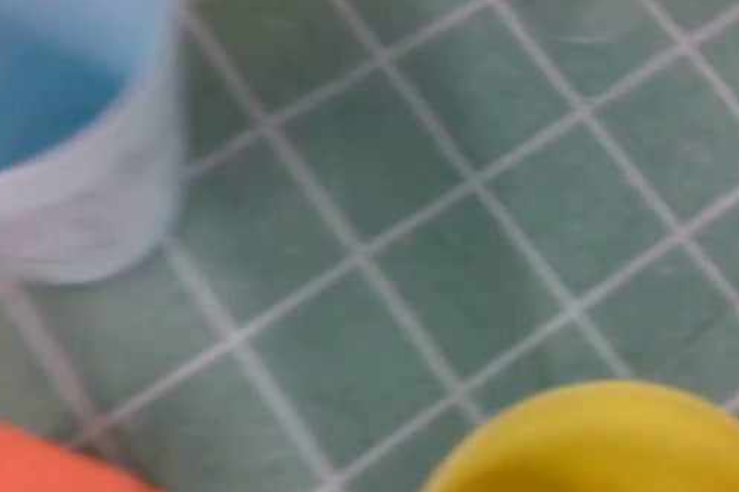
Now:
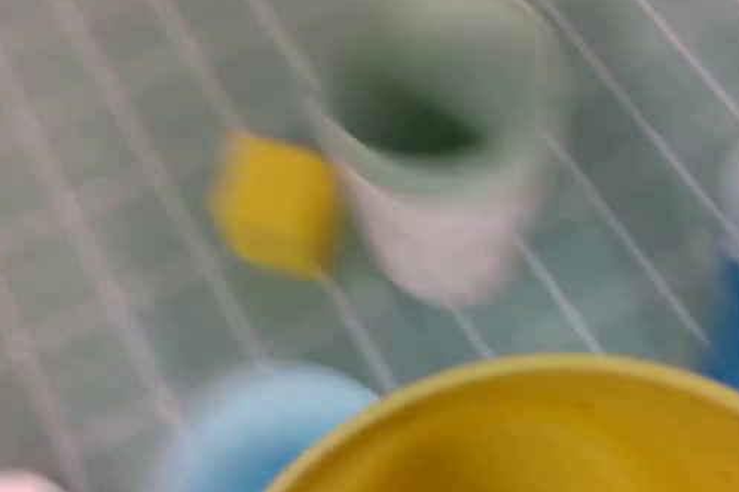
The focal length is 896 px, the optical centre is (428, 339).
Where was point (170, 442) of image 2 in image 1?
out of view
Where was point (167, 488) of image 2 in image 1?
out of view
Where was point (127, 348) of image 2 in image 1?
out of view
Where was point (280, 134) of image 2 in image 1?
out of view
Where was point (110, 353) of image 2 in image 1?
out of view
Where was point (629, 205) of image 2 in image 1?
out of view
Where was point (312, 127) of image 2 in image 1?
out of view
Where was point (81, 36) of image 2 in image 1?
out of view
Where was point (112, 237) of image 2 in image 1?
out of view
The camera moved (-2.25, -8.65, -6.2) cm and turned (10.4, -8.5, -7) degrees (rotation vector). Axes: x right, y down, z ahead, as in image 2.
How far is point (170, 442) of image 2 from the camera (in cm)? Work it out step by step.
In image 1: out of view, so can't triangulate
Depth by eye: about 35.4 cm
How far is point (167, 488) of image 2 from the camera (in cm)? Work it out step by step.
In image 1: out of view, so can't triangulate
Depth by eye: about 34.6 cm
